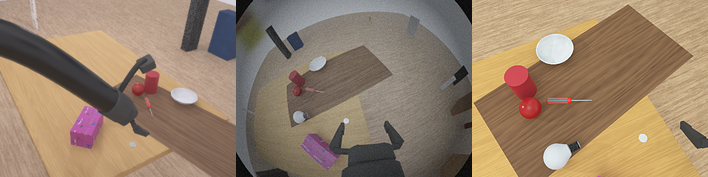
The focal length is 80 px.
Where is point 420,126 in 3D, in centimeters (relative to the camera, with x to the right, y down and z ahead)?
(91.1, 51.7, 80.8)

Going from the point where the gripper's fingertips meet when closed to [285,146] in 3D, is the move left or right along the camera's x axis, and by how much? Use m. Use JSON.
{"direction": "left", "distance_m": 0.400}

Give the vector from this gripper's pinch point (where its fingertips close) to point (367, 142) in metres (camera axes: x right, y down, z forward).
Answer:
(0.030, 0.133, 0.116)

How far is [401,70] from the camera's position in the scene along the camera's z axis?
121.9 centimetres

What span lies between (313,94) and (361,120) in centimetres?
26.2

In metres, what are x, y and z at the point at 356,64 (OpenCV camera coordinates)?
(0.016, -0.127, 0.432)

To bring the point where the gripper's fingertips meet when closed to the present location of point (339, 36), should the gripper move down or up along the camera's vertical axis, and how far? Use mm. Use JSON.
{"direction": "up", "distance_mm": 1456}

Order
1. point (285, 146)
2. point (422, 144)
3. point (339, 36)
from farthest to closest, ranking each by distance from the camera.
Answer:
point (339, 36) → point (422, 144) → point (285, 146)

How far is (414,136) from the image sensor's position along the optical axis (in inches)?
30.16

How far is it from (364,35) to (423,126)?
2207mm

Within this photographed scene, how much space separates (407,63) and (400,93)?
2.200ft

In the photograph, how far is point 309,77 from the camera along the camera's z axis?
0.434 metres

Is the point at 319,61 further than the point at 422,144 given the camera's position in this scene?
No

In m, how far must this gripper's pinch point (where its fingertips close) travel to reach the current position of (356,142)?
0.181

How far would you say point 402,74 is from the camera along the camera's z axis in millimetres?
1184

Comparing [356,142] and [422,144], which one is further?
[422,144]

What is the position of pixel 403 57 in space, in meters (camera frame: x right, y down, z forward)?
(0.954, -0.605, 1.346)

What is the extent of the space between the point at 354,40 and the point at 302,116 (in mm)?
1883

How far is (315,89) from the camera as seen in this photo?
0.393m

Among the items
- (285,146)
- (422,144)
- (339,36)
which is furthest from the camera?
(339,36)

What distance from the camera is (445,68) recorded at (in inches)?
45.11

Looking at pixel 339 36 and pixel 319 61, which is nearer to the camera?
pixel 319 61

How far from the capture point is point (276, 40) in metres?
1.157

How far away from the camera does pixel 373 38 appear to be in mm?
1691

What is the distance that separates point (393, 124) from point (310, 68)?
41.16 inches

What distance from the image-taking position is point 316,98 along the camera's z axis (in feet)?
1.221

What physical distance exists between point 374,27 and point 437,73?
2.070m
